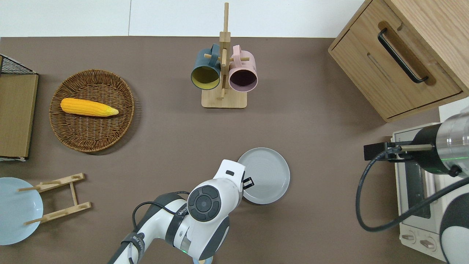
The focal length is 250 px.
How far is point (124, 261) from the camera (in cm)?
44.9
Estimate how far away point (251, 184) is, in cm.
75.1
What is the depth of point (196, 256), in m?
0.53
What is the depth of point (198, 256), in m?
0.53
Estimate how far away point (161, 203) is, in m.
0.57
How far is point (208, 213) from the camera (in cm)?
49.6
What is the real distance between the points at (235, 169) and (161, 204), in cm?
19.6
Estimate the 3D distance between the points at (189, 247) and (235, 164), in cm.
22.2
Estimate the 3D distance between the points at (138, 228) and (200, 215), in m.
0.13
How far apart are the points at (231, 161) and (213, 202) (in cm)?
17.7
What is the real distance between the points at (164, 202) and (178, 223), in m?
0.06
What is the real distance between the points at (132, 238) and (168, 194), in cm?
12.3
